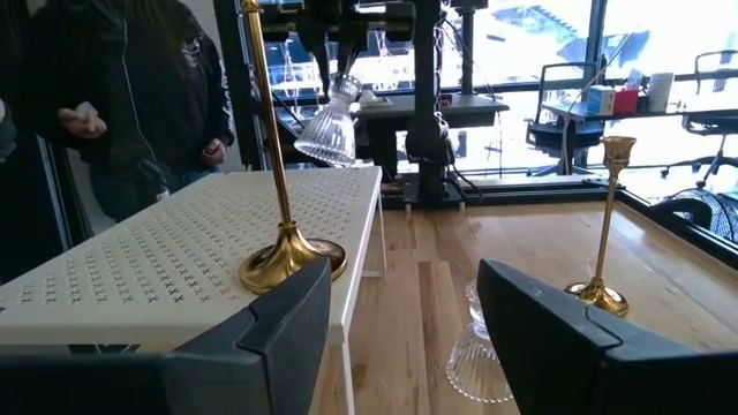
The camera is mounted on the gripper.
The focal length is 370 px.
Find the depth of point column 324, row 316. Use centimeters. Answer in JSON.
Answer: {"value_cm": 9.4}
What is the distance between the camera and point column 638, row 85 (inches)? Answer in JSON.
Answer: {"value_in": 92.8}
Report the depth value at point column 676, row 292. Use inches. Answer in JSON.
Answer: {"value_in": 17.5}
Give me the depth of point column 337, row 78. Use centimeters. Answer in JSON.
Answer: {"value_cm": 42.0}
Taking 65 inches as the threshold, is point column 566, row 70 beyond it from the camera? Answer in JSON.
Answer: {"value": true}
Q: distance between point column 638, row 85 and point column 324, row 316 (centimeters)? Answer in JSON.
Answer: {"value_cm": 293.2}
